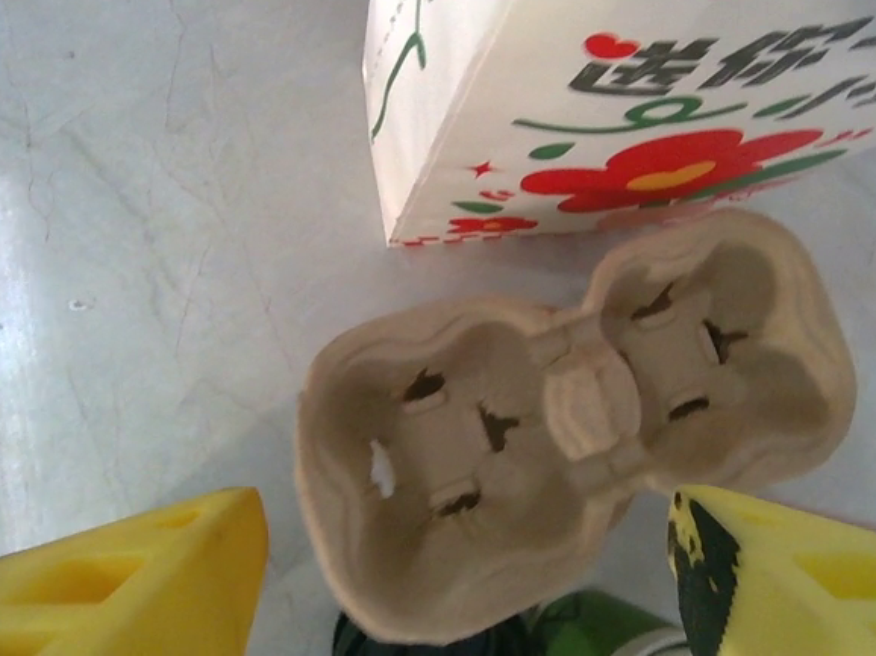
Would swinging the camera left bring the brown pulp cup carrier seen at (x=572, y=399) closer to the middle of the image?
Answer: no
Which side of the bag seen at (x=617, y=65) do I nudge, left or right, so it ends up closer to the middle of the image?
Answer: right
